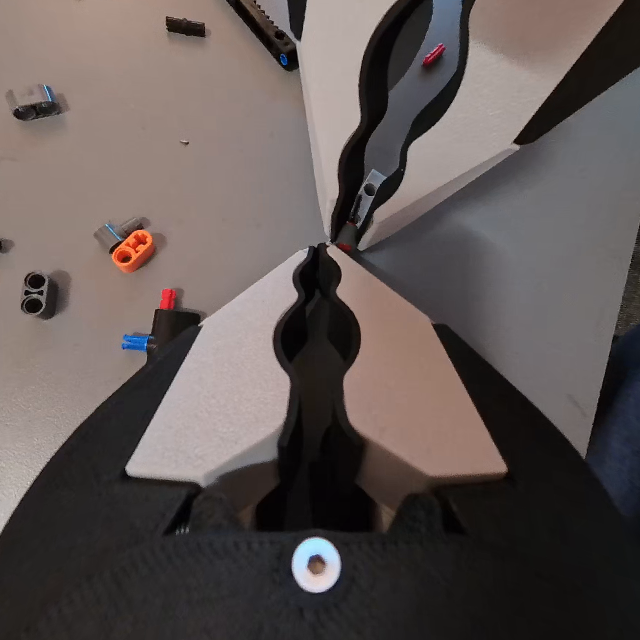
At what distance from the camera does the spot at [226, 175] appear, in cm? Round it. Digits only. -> 16
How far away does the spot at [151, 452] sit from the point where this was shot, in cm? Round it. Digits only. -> 7
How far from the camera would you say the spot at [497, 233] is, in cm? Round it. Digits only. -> 18
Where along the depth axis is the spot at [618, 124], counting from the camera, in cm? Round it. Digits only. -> 22
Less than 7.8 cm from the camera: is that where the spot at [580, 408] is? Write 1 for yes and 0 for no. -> 0
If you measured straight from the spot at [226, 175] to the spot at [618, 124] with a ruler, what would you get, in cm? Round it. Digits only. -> 22
